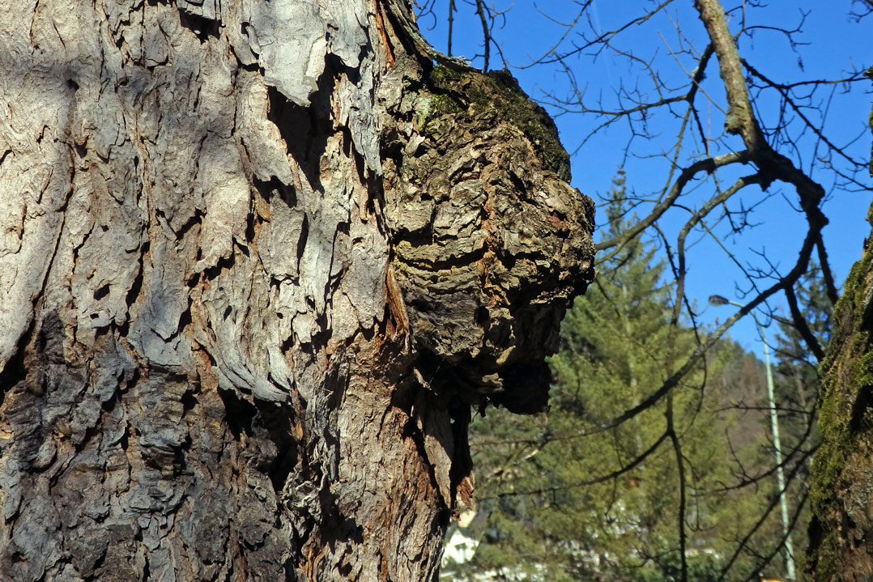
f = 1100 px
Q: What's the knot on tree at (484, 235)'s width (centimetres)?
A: Maybe 20.9 cm.
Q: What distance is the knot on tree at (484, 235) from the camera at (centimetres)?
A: Its depth is about 112.9 cm.
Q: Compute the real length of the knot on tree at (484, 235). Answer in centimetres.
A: 35.0 cm end to end.
